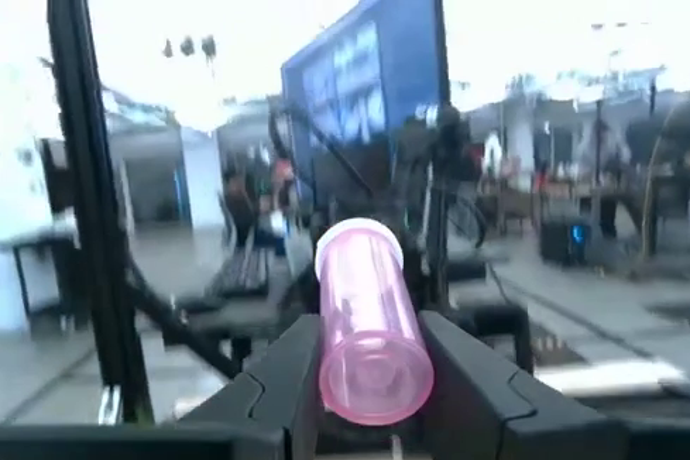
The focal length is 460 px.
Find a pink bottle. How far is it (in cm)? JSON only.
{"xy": [377, 374], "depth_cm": 8.9}
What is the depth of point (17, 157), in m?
3.753
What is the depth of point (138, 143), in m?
4.227
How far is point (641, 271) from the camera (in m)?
4.087
